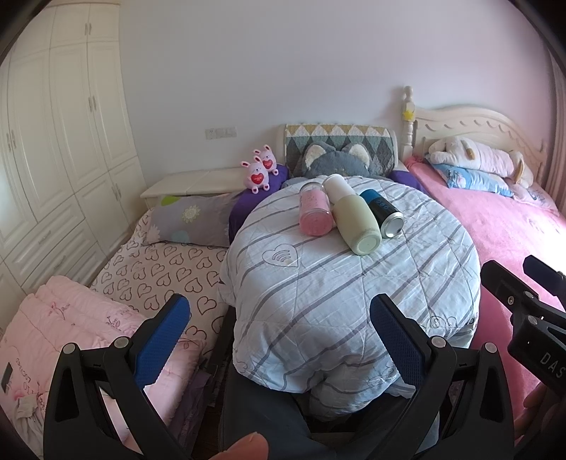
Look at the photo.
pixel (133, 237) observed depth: 51 inches.
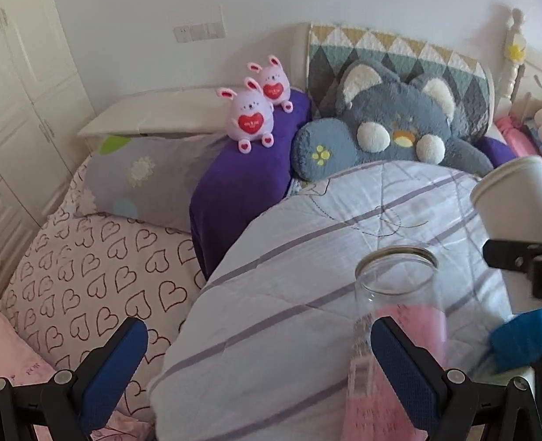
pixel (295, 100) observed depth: 30 inches.
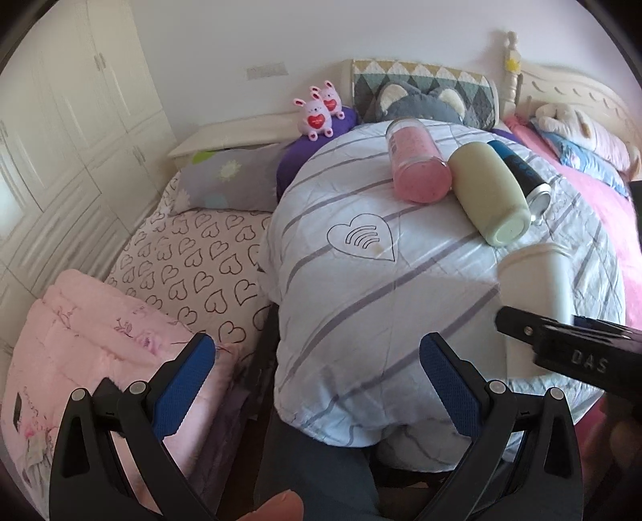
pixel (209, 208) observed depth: 42 inches.
